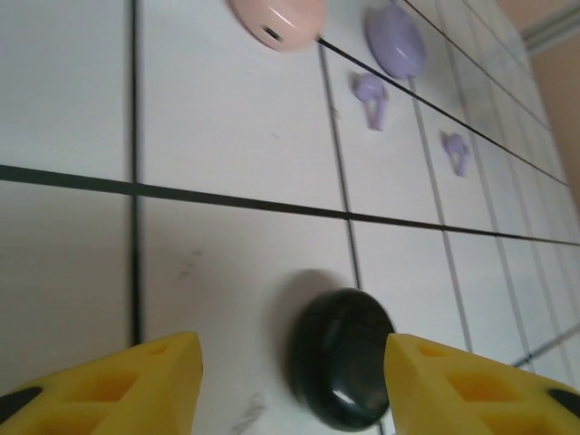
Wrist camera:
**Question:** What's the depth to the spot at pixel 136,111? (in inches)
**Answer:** 4.5

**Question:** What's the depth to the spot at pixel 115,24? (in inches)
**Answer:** 4.6

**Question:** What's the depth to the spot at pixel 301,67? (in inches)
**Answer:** 7.0

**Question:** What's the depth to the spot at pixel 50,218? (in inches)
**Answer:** 3.6

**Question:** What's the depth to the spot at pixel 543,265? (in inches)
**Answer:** 14.8

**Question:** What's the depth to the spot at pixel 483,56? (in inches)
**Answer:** 17.0

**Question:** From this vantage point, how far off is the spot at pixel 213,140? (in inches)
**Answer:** 5.1

